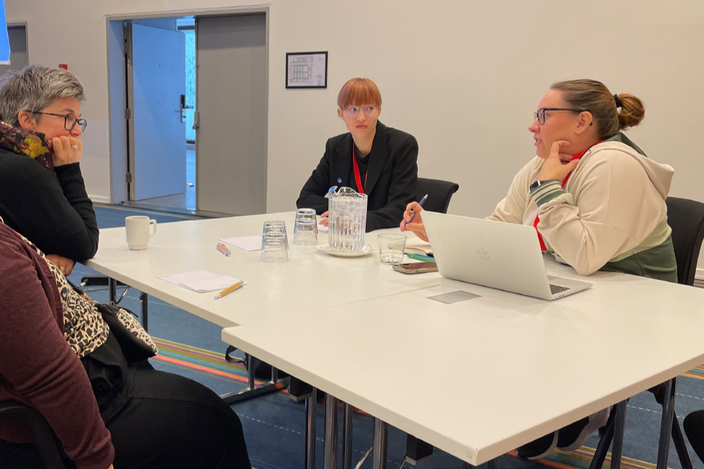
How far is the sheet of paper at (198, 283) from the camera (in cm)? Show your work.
Edges: (160, 279), (238, 279)
True span ~ 20.0 cm
Apparent span = 238 - 160 = 78 px
Focal length ~ 660 px
Depth = focal length * true span / apparent span = 660 * 20.0 / 78 = 169.2 cm
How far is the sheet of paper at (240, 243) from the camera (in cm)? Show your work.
Edges: (220, 241), (262, 237)
True span ~ 14.0 cm
Apparent span = sqrt((262 - 220)**2 + (241 - 237)**2) = 42 px
Depth = focal length * true span / apparent span = 660 * 14.0 / 42 = 220.0 cm
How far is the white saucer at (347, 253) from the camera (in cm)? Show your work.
Edges: (319, 250), (372, 251)
True span ~ 16.5 cm
Apparent span = sqrt((372 - 319)**2 + (251 - 250)**2) = 53 px
Depth = focal length * true span / apparent span = 660 * 16.5 / 53 = 205.5 cm
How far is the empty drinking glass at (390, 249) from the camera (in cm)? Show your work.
Edges: (392, 233), (392, 265)
True span ~ 9.7 cm
Apparent span = 265 - 233 = 32 px
Depth = focal length * true span / apparent span = 660 * 9.7 / 32 = 200.1 cm
